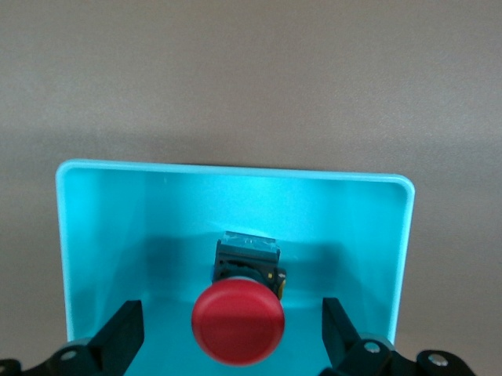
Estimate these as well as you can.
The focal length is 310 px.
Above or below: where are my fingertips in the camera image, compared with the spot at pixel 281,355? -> In the camera image, the fingertips are above the spot at pixel 281,355.
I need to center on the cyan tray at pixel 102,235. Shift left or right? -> Easy: left.
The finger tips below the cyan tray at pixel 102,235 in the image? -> Yes.
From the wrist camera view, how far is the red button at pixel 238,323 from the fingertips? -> Close to 4.1 cm.
